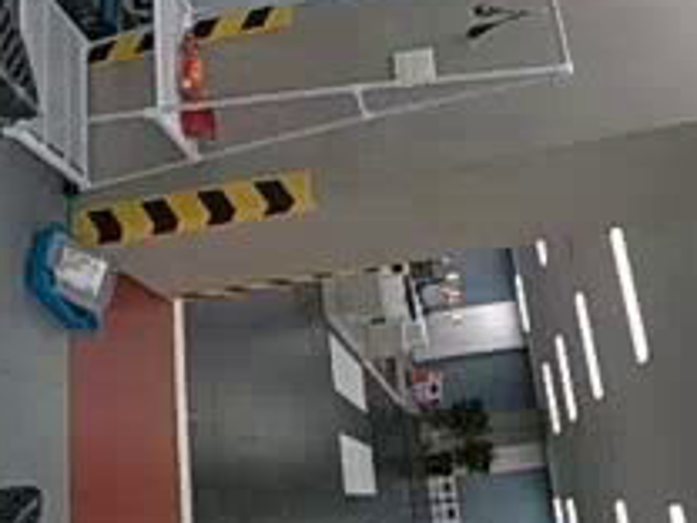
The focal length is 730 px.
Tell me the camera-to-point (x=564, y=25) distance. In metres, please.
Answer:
2.22 metres.
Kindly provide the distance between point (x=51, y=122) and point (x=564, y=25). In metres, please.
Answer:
1.56 metres.
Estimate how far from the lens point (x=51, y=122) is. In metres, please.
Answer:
2.19 metres.
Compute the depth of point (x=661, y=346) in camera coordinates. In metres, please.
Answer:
5.57 metres.
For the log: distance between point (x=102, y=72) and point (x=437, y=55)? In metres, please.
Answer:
1.13 metres.
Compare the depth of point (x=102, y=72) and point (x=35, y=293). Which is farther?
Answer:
Point (x=102, y=72).
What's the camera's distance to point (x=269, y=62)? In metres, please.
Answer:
2.39 metres.
